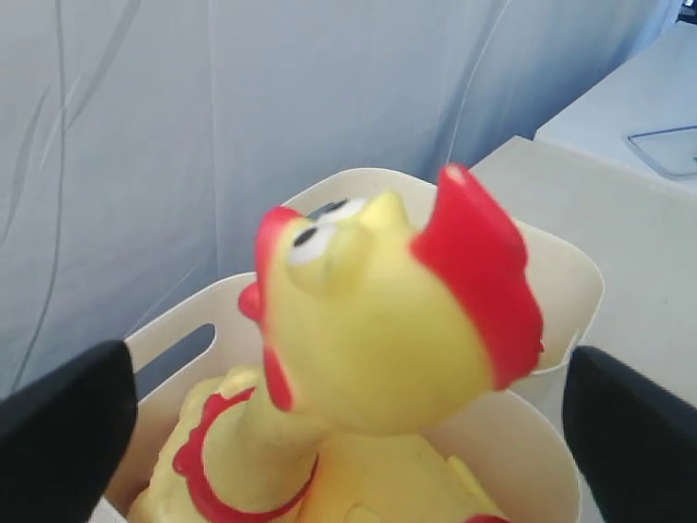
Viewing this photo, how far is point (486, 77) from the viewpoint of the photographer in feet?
3.263

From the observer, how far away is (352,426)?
11.5 centimetres

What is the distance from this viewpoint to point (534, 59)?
3.749ft

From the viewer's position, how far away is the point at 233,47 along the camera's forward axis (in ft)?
1.622

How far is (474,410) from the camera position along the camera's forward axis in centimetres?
32.5

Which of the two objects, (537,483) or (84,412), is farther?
(537,483)

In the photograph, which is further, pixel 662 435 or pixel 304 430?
pixel 304 430

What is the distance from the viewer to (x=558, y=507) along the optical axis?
273 millimetres

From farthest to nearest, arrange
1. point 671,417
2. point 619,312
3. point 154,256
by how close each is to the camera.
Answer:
point 619,312 → point 154,256 → point 671,417

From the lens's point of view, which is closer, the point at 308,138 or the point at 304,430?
the point at 304,430

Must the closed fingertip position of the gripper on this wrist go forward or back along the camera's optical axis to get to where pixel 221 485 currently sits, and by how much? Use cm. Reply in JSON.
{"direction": "forward", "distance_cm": 7.0}

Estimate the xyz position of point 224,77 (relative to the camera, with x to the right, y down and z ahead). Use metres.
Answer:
(-0.114, -0.148, 0.503)

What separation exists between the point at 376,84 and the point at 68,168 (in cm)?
41.5

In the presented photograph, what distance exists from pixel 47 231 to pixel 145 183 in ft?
0.296

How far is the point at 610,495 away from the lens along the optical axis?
102 millimetres

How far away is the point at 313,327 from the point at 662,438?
0.202 feet

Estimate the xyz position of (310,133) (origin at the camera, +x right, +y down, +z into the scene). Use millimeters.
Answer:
(-43, -125, 647)

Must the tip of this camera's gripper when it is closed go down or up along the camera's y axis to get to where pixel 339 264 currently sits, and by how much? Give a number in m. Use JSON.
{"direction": "up", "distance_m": 0.027}

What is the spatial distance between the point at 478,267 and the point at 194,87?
0.444 metres

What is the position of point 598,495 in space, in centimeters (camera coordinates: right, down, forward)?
(4.9, 5.1, 10.6)

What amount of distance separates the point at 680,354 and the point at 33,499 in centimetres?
62.4

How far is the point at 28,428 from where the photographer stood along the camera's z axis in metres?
0.083

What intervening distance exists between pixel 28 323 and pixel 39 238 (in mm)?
83

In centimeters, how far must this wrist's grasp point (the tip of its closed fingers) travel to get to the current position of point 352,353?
2.1

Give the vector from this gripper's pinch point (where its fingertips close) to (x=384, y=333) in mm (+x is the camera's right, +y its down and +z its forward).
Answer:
(5, -14, -22)

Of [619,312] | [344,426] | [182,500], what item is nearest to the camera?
[344,426]

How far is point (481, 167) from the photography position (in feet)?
2.831
